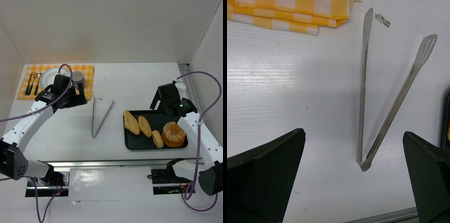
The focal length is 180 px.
how far is the yellow checked placemat at pixel column 286, row 14 off the gripper centerline, left or right? Round it.

Roughly 4 inches left for the yellow checked placemat at pixel column 286, row 14.

How far must you still advance to be level with the yellow checked placemat at pixel column 286, row 14? Round it.

7 inches in the pointing direction.

